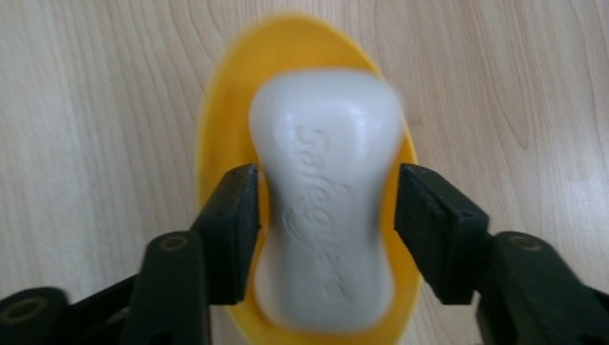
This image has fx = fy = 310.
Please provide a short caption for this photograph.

Gripper poised over soap on a yellow dish

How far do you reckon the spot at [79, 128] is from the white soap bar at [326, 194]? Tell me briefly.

Estimated: 13.6 centimetres.

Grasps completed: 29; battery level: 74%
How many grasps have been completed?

A total of 29 grasps have been completed.

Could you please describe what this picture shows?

The picture shows a black two-fingered gripper positioned around a white bar of soap that rests on a yellow-orange oval dish on a light wood-grain surface.

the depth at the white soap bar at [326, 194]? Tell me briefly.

Roughly 8.2 centimetres from the viewpoint.

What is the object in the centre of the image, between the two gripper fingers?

It is a white bar of soap.

